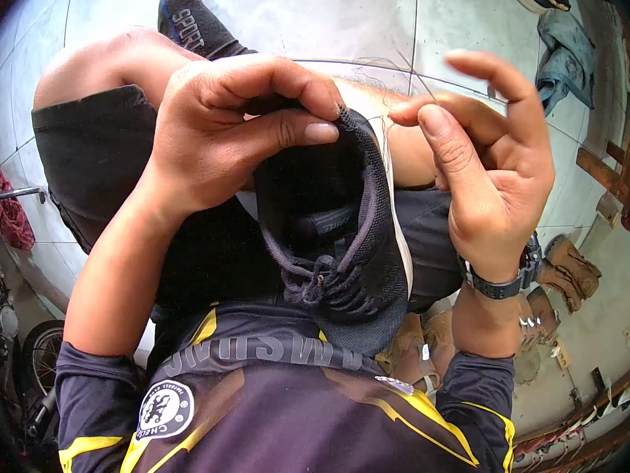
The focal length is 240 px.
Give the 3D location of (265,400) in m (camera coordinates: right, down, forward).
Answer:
(-0.037, 0.122, 0.149)

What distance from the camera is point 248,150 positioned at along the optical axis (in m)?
0.12

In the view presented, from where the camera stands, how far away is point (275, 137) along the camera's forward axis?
12.2cm

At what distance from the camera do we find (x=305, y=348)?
0.23 m

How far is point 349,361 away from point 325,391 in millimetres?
72

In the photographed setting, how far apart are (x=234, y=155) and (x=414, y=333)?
56.5 cm

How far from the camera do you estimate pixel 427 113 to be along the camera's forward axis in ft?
0.35

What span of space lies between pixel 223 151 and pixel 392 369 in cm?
61.7

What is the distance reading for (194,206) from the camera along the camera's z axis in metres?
0.13

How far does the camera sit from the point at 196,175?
0.12 meters

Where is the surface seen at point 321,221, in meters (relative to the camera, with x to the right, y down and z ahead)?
(0.005, -0.011, 0.184)

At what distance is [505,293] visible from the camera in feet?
0.46

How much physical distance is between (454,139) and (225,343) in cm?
24.4

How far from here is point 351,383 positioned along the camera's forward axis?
0.17 m

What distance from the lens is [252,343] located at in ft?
0.71

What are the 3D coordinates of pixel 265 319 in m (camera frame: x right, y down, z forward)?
(-0.054, 0.091, 0.253)
